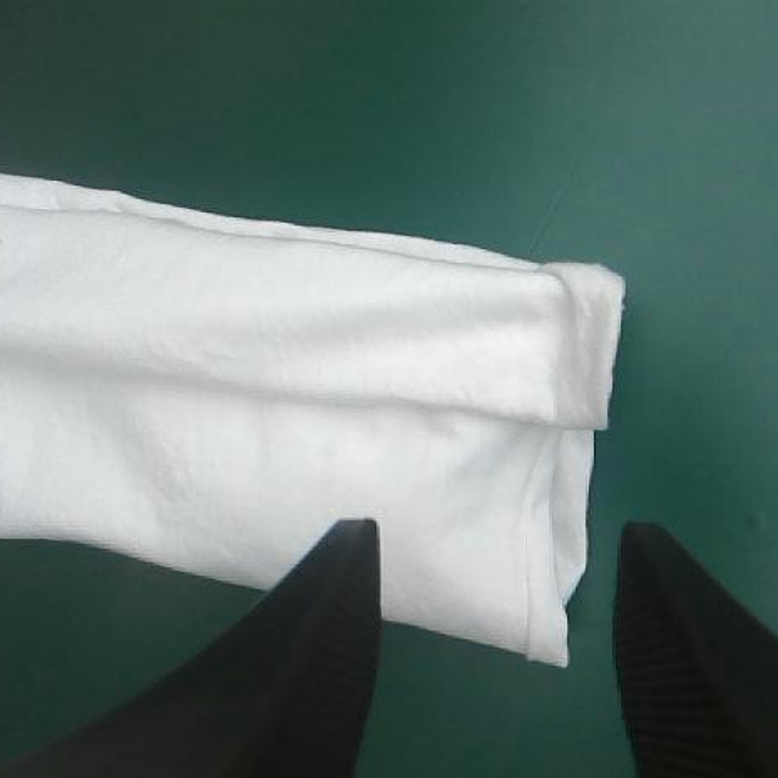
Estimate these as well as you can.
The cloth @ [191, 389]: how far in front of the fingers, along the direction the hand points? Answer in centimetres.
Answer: ~14.6cm.
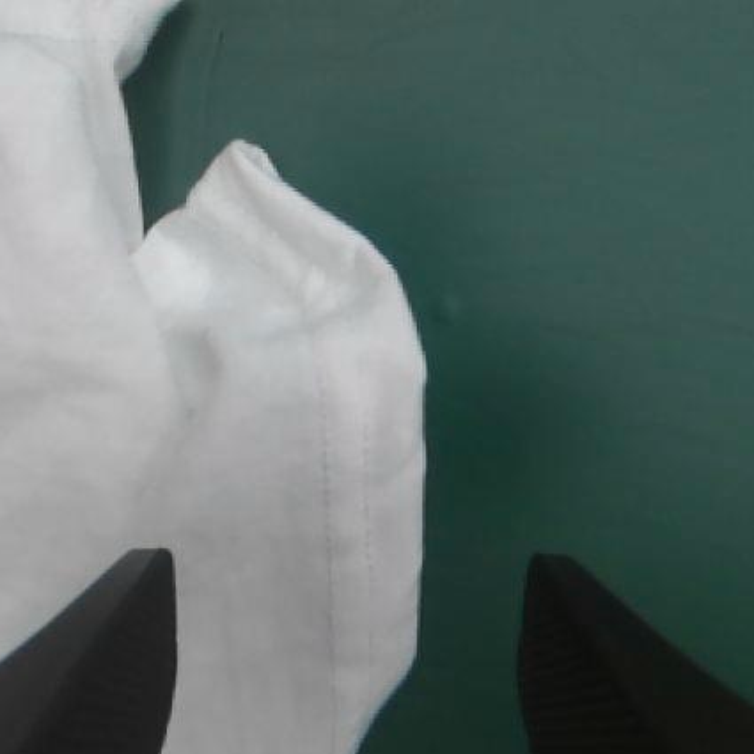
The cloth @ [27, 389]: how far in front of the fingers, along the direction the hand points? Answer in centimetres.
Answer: ~4.6cm.
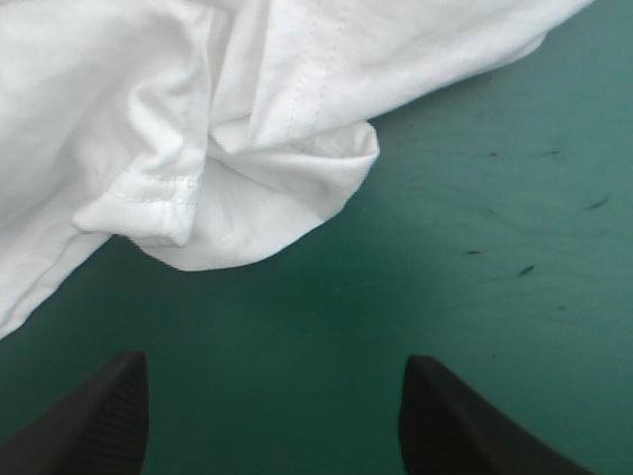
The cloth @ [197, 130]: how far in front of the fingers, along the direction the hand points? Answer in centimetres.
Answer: ~6.0cm.
